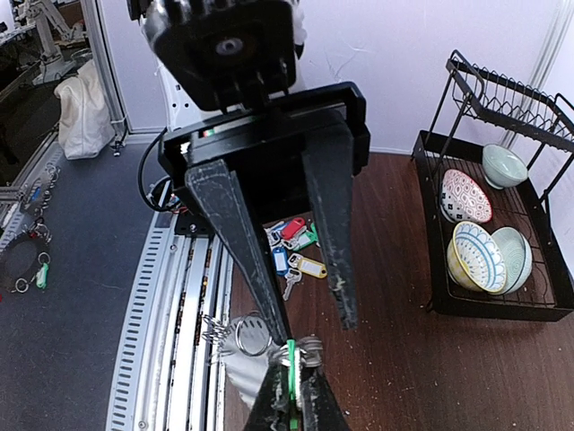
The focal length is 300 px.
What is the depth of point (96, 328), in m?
0.36
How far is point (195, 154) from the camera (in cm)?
12.6
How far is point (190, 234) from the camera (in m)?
0.48
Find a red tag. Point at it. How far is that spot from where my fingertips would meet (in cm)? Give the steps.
Where the fingertips would meet: pixel (295, 376), depth ≈ 9.2 cm
Red tag: pixel (290, 231), depth ≈ 49.5 cm
Ahead = object depth − fingertip depth = 49.5 − 9.2 = 40.3 cm
Right of the fingertips ≈ -0.3 cm
Down from the fingertips ≈ -2.4 cm
Total distance = √(ahead² + right² + down²) = √(40.3² + (-0.3)² + (-2.4)²) = 40.4 cm
